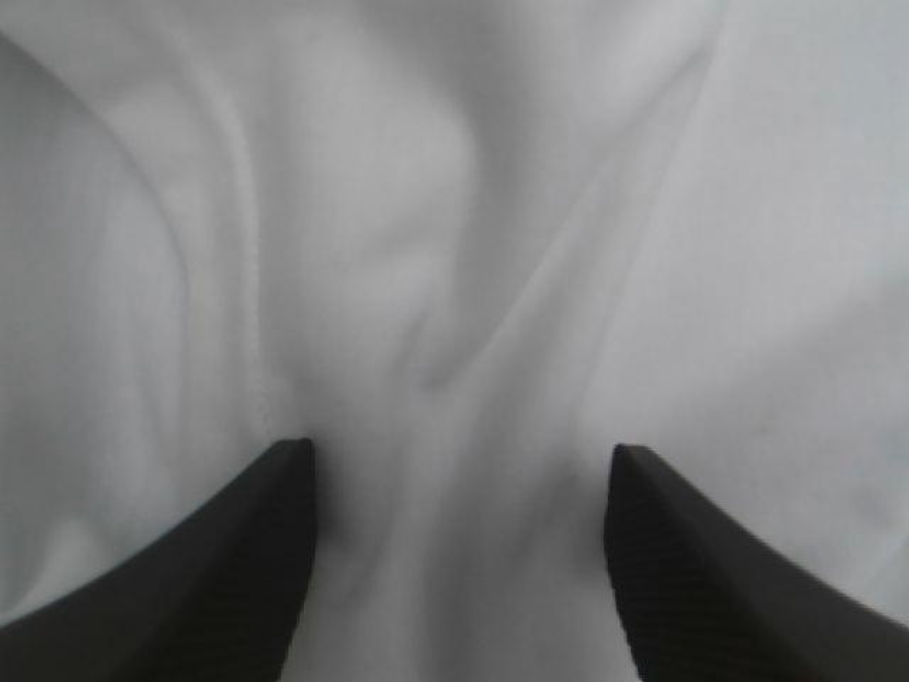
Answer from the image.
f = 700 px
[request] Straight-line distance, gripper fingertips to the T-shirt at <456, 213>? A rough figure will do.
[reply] 5cm.
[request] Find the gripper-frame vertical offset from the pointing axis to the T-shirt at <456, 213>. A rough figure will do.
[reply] Up 5cm.
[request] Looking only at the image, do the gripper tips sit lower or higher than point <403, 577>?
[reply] Higher.
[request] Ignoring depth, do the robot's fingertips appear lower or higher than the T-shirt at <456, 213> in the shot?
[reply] Lower.
